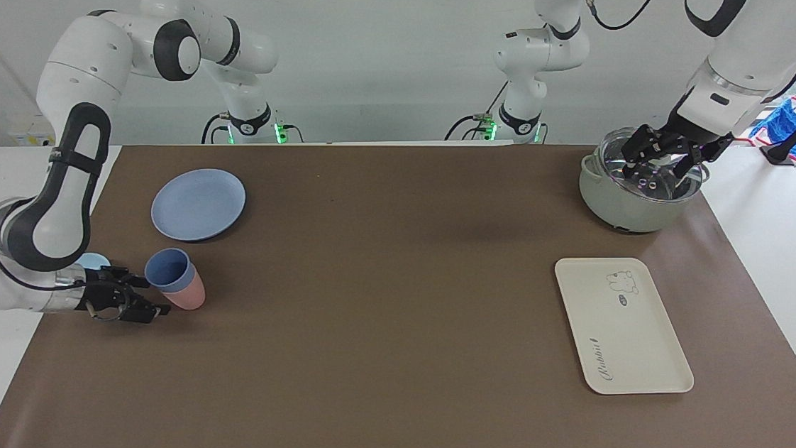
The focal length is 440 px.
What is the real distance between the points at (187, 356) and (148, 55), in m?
0.580
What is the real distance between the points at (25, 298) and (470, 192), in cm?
93.8
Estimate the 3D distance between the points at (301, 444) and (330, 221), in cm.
50.8
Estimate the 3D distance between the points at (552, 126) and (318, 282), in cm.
153.2
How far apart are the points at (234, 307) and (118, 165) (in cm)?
56.9
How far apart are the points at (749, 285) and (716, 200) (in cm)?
25.8
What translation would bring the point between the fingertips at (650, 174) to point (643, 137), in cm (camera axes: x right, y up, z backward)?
-6.3, 4.5, 8.4
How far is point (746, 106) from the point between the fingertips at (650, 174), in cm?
20.8
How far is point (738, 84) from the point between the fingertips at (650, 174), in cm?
21.9
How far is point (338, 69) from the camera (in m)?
1.750
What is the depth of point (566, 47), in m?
1.100
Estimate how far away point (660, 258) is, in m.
1.045
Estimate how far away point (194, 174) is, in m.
1.141
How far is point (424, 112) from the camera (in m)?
1.944
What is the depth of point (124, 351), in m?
0.887
